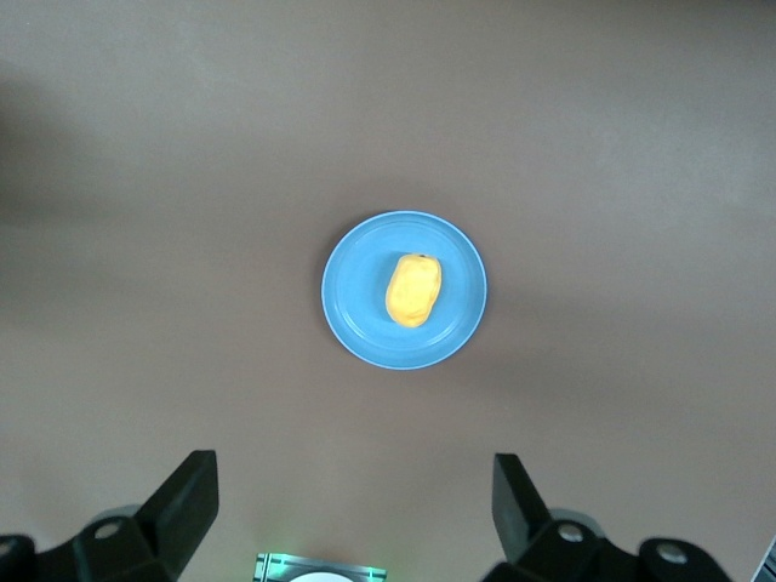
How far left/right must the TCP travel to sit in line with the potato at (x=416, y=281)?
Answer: right by 4.3 centimeters
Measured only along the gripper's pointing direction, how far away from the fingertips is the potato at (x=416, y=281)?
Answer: approx. 37.8 centimeters
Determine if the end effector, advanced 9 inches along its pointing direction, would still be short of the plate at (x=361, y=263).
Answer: yes
